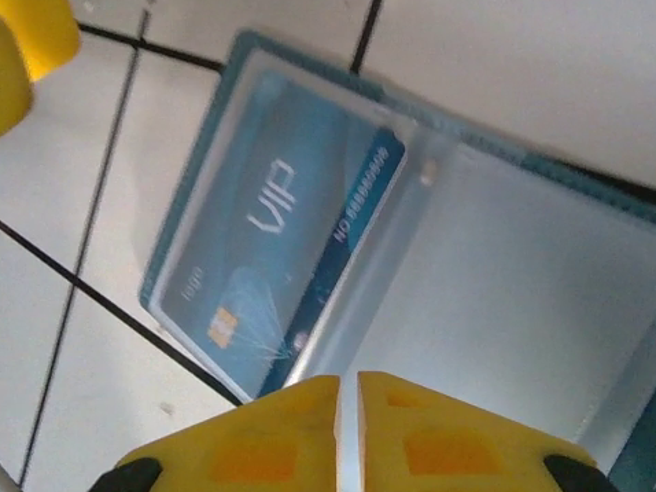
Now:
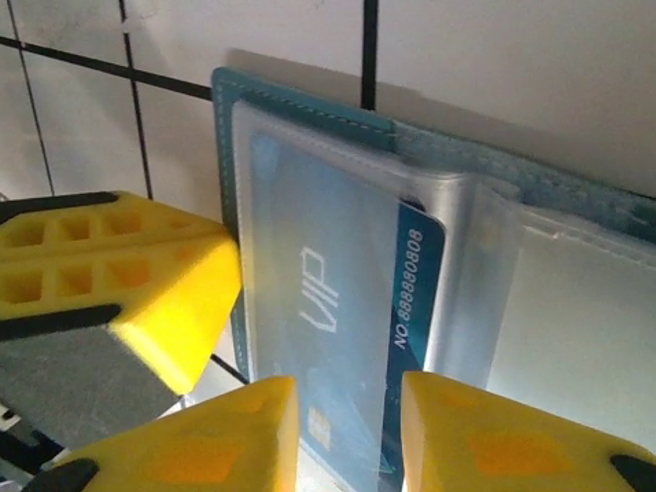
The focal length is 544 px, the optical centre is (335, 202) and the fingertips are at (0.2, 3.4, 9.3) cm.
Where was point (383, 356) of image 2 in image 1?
[319, 249]
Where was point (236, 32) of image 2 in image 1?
[255, 18]
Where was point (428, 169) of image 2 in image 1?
[403, 113]
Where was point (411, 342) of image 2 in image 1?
[349, 237]
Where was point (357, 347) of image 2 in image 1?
[296, 245]
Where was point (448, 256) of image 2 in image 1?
[400, 172]
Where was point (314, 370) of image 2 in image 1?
[242, 269]
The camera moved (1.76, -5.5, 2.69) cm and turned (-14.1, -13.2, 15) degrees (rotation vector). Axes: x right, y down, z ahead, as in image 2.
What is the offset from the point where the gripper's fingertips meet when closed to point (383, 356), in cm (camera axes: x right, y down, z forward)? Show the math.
In image 1: (319, 249)
Lens distortion: small
With the camera's turn undone = (319, 249) rotated by (14.1, 13.2, -15) degrees = (441, 101)
Parallax in y = 101 - 356 = -255 px
Pixels from centre = 101 - 202 = -101 px
Depth = (focal length * move down - pixels from centre * move ahead) / parallax = (544 * (-5.5) - (-101) * 2.69) / (-255) = (-2992 - (-271.69)) / (-255) = -2720.31 / (-255) = 10.7 cm
Right of the camera = (x - centre x) * depth / focal length = (383 - 335) * 10.7 / 544 = 0.9 cm
Down from the camera = (y - centre y) * depth / focal length = (356 - 202) * 10.7 / 544 = 3.0 cm
Offset = (right, down, depth) - fingertips = (0.9, 3.0, 10.7) - (0.2, 3.4, 9.3) = (0.7, -0.4, 1.4) cm
Between the fingers? maybe
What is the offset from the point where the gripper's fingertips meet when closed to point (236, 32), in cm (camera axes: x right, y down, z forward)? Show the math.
In image 1: (255, 18)
Lens distortion: small
With the camera's turn undone = (255, 18) rotated by (14.1, 13.2, -15) degrees = (310, -128)
Parallax in y = -128 - 32 = -160 px
Pixels from centre = -128 - 202 = -330 px
Depth = (focal length * move down - pixels from centre * move ahead) / parallax = (544 * (-5.5) - (-330) * 2.69) / (-160) = (-2992 - (-887.7)) / (-160) = -2104.3 / (-160) = 13.2 cm
Right of the camera = (x - centre x) * depth / focal length = (236 - 335) * 13.2 / 544 = -2.4 cm
Down from the camera = (y - centre y) * depth / focal length = (32 - 202) * 13.2 / 544 = -4.1 cm
Offset = (right, down, depth) - fingertips = (-2.4, -4.1, 13.2) - (0.2, 3.4, 9.3) = (-2.6, -7.5, 3.9) cm
Between the fingers? no
